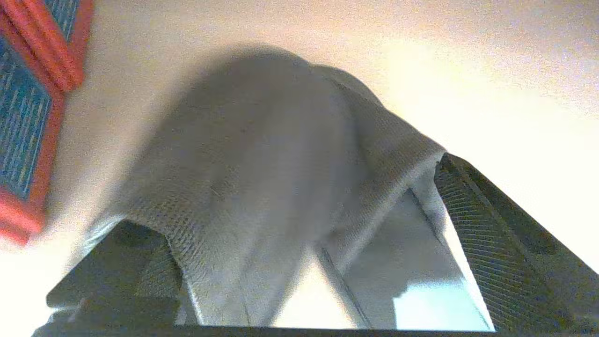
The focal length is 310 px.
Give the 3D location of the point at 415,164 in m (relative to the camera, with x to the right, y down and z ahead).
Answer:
(0.061, -0.005, 0.159)

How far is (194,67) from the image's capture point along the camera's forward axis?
0.847 feet

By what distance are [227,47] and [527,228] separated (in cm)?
26.4

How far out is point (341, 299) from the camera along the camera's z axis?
0.211 meters

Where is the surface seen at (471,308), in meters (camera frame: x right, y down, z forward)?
(0.116, 0.092, 0.203)

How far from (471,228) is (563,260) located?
25 millimetres

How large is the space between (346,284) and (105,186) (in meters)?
0.177

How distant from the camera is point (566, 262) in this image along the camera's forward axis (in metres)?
0.072

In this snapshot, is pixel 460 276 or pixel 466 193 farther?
pixel 460 276

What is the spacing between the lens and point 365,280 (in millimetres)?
200

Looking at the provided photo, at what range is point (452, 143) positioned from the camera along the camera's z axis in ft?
0.939

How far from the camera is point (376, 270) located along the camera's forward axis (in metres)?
0.204

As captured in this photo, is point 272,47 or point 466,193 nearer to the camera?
point 466,193

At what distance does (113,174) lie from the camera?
0.690 ft

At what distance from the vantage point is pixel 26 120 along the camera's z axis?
17.4cm

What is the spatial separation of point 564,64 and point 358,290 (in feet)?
1.286

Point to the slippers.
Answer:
(262, 164)
